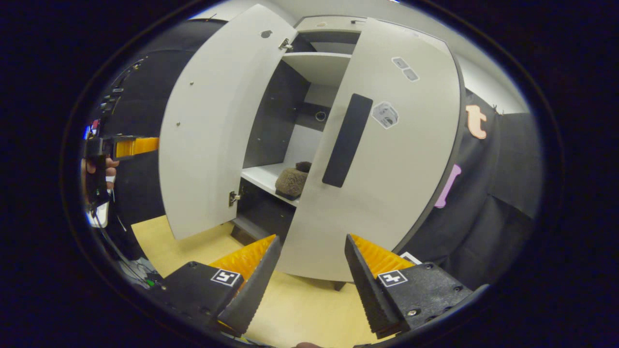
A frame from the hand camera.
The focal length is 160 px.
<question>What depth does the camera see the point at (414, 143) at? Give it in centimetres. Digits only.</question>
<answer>18.9</answer>
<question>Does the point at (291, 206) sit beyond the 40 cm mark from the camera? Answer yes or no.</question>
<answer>yes</answer>
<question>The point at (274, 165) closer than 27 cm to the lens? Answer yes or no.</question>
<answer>no</answer>
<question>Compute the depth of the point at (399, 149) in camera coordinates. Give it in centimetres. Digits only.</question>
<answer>19.7</answer>
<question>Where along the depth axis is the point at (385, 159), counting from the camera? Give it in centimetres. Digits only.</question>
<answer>20.7</answer>
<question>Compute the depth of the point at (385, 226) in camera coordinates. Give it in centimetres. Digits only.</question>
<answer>24.0</answer>
